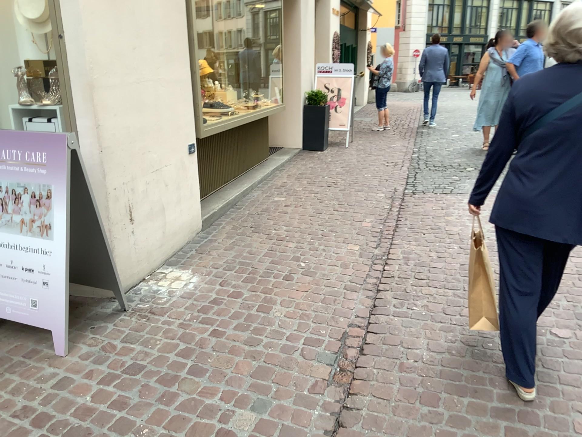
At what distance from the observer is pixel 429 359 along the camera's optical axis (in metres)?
2.38

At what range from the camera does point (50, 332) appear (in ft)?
8.25

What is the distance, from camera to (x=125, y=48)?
288 cm

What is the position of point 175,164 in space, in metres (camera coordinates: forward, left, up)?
(3.60, 0.83, 0.41)

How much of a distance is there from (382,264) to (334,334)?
1012mm

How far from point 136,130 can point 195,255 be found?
1073 millimetres

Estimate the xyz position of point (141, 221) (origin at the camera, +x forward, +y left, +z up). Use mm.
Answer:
(3188, 958, -13)

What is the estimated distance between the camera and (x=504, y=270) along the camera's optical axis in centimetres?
203

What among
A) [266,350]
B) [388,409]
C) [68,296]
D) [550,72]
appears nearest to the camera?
[550,72]

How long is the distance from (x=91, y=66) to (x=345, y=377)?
6.86 ft

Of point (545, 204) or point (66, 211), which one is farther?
point (66, 211)

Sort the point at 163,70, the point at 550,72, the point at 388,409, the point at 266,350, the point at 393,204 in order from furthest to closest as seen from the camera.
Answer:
the point at 393,204 > the point at 163,70 > the point at 266,350 > the point at 388,409 > the point at 550,72

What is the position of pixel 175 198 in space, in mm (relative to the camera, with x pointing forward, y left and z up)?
(3645, 838, 156)

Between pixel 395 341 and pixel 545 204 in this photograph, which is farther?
pixel 395 341

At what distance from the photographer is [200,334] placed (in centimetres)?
265

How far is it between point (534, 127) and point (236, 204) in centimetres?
334

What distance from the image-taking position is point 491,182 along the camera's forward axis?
2086 mm

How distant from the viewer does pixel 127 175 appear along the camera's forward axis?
9.78 feet

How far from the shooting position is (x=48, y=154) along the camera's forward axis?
2.38m

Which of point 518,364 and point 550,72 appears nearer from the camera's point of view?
point 550,72

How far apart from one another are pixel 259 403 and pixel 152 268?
155cm

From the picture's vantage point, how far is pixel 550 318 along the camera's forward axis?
8.90 ft

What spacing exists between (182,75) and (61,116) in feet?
3.42
